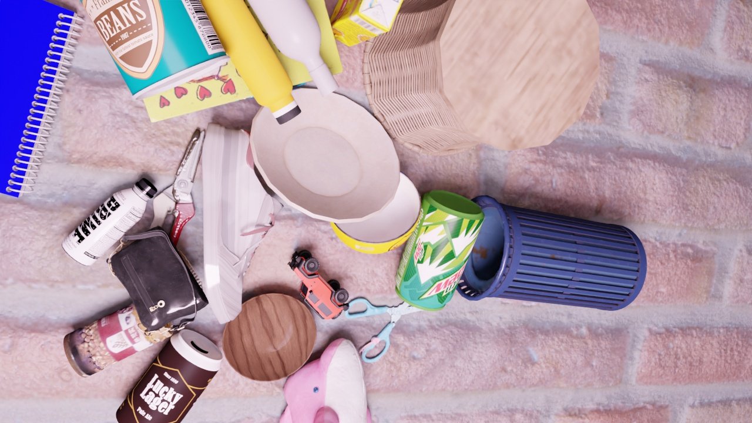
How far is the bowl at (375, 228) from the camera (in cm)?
68.9
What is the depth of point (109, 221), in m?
0.598
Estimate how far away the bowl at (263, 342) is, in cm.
70.4
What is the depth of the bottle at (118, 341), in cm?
63.6
